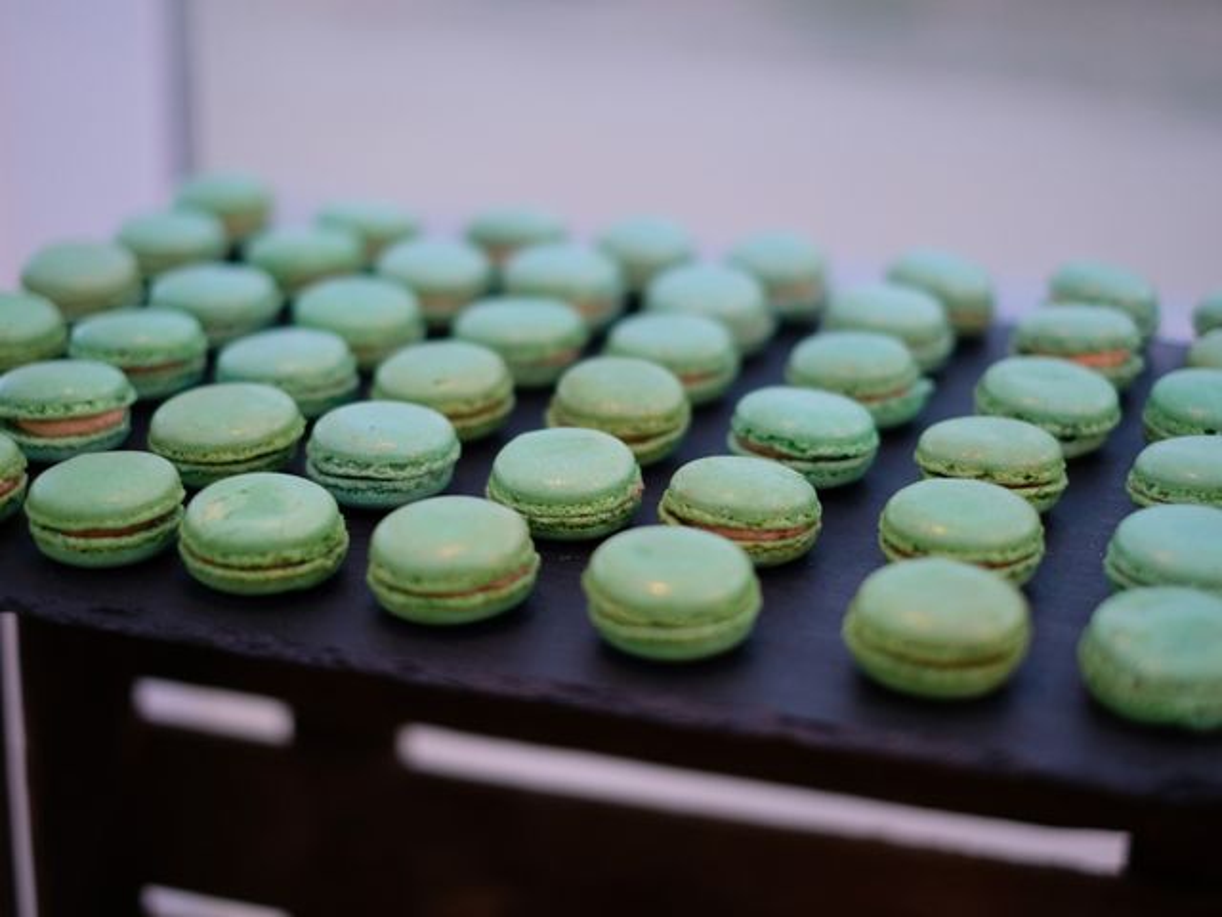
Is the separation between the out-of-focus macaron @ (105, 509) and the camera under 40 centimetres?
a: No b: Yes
a
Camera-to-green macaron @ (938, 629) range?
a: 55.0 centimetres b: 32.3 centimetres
a
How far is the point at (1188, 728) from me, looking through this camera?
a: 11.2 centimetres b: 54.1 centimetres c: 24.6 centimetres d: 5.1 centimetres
b
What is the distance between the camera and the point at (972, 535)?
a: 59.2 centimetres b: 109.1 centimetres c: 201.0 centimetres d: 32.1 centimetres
a
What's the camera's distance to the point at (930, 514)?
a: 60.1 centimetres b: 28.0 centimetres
a
